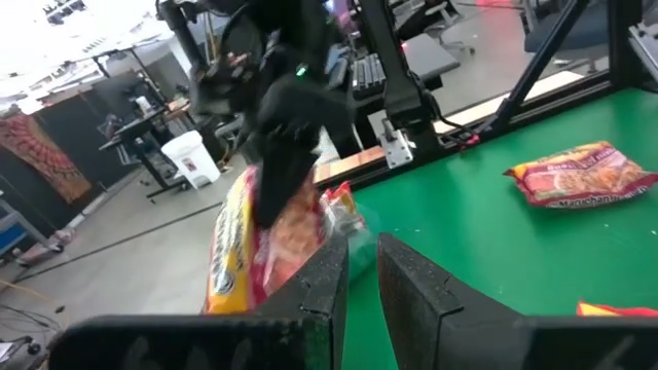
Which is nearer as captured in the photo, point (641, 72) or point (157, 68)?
point (641, 72)

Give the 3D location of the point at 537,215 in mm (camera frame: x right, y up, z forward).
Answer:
(270, -36, 436)

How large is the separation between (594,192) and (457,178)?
0.683 feet

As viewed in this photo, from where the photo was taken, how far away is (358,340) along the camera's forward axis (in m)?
0.40

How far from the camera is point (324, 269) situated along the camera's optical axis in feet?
0.25

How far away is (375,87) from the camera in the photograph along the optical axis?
97.7 centimetres

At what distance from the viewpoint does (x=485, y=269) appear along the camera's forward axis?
15.80 inches

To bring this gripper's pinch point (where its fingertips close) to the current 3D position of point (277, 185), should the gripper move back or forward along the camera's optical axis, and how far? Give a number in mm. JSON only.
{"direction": "forward", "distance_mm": 159}

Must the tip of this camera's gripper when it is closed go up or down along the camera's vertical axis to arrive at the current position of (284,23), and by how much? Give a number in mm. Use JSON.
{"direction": "up", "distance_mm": 156}

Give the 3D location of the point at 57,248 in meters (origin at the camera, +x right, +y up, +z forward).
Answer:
(-3.471, -0.759, 4.159)

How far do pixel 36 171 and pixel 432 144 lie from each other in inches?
218.40

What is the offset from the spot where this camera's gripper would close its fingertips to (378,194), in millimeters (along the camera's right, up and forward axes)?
(80, 6, 533)

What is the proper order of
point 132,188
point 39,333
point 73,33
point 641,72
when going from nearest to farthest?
1. point 641,72
2. point 39,333
3. point 73,33
4. point 132,188

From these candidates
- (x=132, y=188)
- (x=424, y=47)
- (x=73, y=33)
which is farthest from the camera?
(x=132, y=188)

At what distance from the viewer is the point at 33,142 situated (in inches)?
173.72

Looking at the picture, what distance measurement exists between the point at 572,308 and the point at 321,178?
21.57 inches

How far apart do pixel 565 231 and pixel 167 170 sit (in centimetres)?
480.2

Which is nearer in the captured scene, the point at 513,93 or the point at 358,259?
the point at 358,259

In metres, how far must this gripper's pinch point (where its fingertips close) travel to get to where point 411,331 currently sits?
0.04

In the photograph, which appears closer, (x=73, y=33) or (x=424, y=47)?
(x=424, y=47)

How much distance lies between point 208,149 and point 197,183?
0.43 m

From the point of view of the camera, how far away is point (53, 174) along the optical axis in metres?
4.54

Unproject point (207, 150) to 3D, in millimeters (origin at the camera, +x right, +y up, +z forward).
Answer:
(-1503, 452, 4005)

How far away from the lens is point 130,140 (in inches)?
155.10

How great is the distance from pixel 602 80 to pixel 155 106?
14.679 feet

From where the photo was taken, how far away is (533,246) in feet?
1.31

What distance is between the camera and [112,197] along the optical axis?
5257 mm
